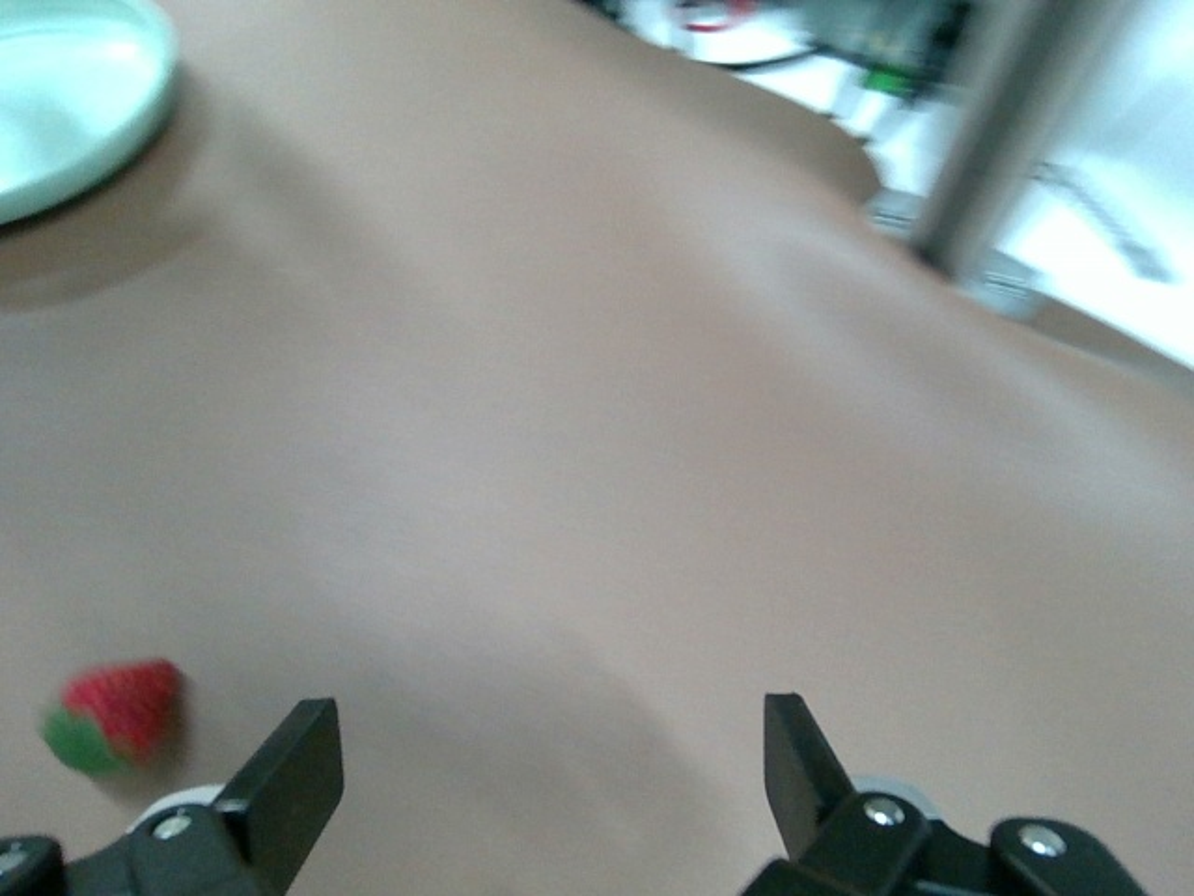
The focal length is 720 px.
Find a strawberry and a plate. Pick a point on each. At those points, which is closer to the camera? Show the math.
Strawberry: pixel (105, 727), depth ≈ 20.8 cm
Plate: pixel (88, 66), depth ≈ 41.0 cm
Depths: 20.8 < 41.0
Closer: strawberry
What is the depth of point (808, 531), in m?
0.26
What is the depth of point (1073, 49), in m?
0.25
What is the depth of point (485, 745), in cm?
22.3
